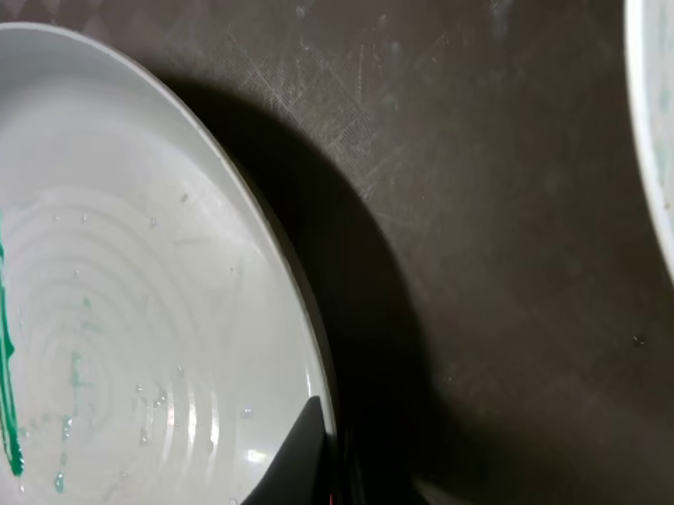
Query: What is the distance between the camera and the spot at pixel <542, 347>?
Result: 82 millimeters
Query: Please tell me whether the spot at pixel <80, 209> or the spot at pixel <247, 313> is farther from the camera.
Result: The spot at pixel <80, 209>
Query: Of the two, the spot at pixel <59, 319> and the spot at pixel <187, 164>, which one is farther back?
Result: The spot at pixel <59, 319>
